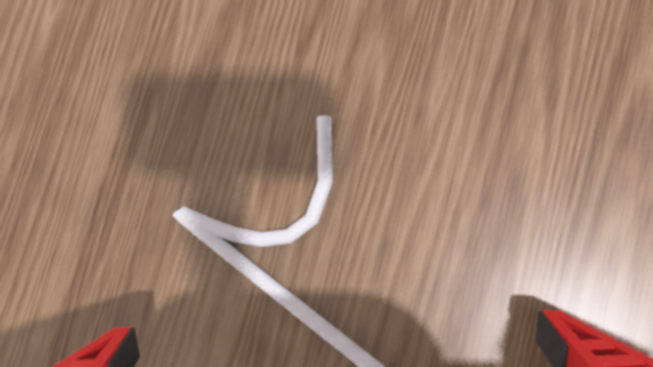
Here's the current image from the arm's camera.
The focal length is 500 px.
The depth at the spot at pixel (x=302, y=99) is 6.7 inches.
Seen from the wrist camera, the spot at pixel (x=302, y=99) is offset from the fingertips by 0.4 inches left.
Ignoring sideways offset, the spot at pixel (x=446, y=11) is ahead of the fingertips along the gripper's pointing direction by 2.3 inches.
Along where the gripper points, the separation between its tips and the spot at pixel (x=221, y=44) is 2.8 inches.
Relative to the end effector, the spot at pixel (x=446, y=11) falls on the right.
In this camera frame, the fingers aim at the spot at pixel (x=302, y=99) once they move up.
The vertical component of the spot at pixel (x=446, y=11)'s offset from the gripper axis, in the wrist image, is 3.3 inches up.
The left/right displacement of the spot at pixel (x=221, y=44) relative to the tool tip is 1.6 inches left.
